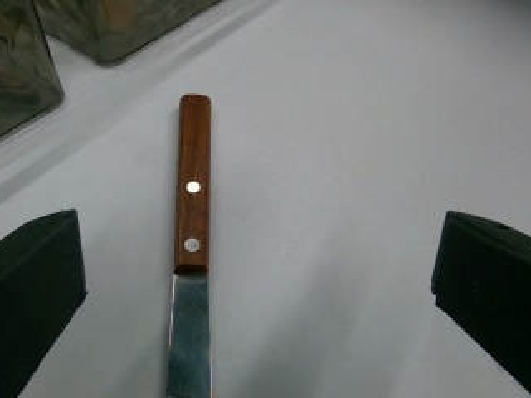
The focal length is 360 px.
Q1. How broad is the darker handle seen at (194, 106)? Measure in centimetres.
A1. 1.3 cm

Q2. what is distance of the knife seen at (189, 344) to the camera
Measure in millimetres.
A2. 124 mm

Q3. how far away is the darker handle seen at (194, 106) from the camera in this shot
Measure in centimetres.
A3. 18.3 cm

